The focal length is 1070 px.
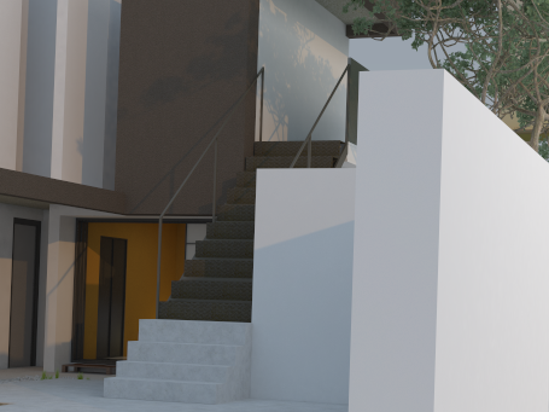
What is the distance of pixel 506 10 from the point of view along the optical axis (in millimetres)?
11877

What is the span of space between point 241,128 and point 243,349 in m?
3.65

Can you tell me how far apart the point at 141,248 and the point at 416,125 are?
10.8m

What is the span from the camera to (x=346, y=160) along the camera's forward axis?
42.8ft

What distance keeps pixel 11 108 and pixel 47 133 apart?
82 centimetres

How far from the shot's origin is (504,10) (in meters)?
11.9

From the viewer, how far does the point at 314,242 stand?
10292 millimetres

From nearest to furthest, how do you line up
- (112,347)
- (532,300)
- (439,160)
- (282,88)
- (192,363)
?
(439,160) → (532,300) → (192,363) → (282,88) → (112,347)

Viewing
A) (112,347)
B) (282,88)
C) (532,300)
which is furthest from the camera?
(112,347)

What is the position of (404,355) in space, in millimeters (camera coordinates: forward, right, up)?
(5705, 704, -810)

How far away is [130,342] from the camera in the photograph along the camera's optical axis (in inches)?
416

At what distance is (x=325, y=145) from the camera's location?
42.4 feet

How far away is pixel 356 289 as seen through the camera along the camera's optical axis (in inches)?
230

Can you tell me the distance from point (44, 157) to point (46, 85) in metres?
1.02

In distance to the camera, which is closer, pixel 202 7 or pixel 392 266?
pixel 392 266

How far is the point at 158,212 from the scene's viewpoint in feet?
44.0

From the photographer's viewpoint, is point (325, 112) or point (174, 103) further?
point (325, 112)

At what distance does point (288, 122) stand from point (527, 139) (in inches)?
435

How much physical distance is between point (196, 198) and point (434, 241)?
25.5ft

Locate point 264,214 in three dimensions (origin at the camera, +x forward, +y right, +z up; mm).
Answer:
(10522, -87, -86)

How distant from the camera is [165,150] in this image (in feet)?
44.2

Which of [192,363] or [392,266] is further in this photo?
[192,363]

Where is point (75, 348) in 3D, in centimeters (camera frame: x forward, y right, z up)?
(1455, -264, -191)
